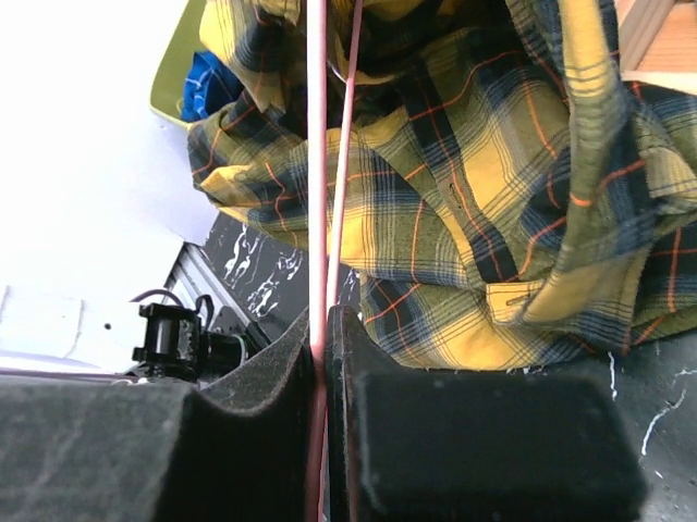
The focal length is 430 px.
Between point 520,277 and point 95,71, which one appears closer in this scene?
point 520,277

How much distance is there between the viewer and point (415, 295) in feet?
1.083

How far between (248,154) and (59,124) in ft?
1.334

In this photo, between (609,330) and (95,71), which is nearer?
(609,330)

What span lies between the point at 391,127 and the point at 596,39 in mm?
214

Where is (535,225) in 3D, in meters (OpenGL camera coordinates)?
(0.101, 0.021, -0.231)

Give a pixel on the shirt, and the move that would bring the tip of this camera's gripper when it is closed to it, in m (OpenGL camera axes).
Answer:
(468, 196), offset (0.090, 0.064, -0.143)

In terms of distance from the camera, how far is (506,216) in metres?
0.264

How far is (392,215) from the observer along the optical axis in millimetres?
329

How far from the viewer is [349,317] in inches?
4.98

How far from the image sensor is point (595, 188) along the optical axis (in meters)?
0.161

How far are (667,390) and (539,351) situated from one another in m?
0.071

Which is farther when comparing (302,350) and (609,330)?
(609,330)

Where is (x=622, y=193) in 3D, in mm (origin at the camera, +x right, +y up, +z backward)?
(107, 28, -166)

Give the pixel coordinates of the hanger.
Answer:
(318, 163)

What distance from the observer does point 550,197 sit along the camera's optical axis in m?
0.213

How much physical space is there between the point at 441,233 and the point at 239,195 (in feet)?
0.618

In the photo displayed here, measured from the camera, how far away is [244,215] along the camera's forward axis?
0.390 m

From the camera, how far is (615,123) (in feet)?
0.476
